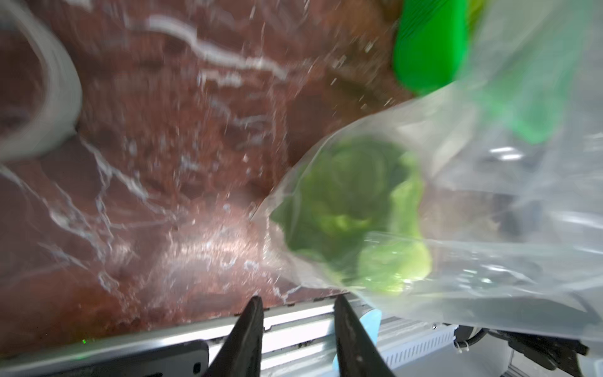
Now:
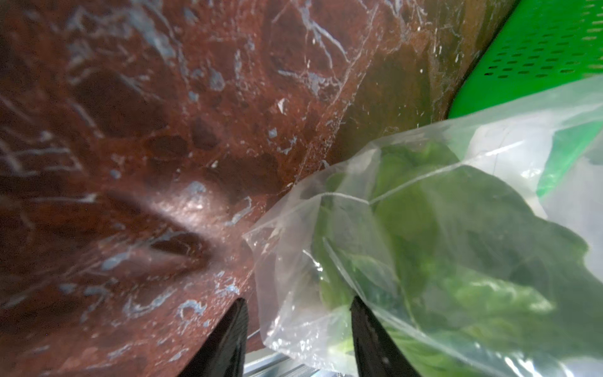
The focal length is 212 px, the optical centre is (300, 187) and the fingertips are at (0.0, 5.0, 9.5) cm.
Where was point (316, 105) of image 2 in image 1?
[263, 147]
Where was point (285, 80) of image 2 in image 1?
[241, 149]
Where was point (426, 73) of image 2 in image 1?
[340, 79]
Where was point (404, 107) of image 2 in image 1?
[337, 106]
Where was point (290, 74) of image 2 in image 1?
[242, 146]
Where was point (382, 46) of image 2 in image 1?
[288, 97]
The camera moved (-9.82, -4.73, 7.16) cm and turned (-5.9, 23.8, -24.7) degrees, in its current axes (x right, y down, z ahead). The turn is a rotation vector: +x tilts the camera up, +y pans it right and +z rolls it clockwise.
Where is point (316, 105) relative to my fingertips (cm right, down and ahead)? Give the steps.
Match in image 1: (263, 147)
Lens distortion: small
Corrected for the turn = (263, 147) rotated by (5.9, -23.8, 24.7) degrees = (190, 80)
Disparity in x = 190 − 316 = -126 px
Pixels from centre = 190 − 300 = -110 px
Depth = (focal length × move right − pixels from centre × move ahead) ÷ disparity = (212 × (-9.82) − (-110) × 7.16) ÷ (-126) = (-2081.84 − (-787.6)) ÷ (-126) = -1294.24 ÷ (-126) = 10.3 cm
Right of the camera ≈ 0.8 cm
Down from the camera ≈ -3.7 cm
From the fingertips = (right, down, depth) − fingertips = (0.8, -3.7, 10.3) − (0.0, 5.0, 9.5) = (0.8, -8.7, 0.8) cm
Would the fingertips close on that exact spot? no
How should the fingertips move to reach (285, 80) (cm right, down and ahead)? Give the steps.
Match in image 1: (241, 149)
Lens distortion: small
Corrected for the turn = (241, 149) rotated by (5.9, -23.8, 24.7) degrees = (161, 66)
Disparity in x = 161 − 285 = -124 px
Pixels from centre = 161 − 300 = -139 px
Depth = (focal length × move right − pixels from centre × move ahead) ÷ disparity = (212 × (-9.82) − (-139) × 7.16) ÷ (-124) = (-2081.84 − (-995.24)) ÷ (-124) = -1086.6 ÷ (-124) = 8.8 cm
Right of the camera ≈ -0.6 cm
Down from the camera ≈ -4.1 cm
From the fingertips = (right, down, depth) − fingertips = (-0.6, -4.1, 8.8) − (0.0, 5.0, 9.5) = (-0.6, -9.1, -0.7) cm
Would the fingertips close on that exact spot? no
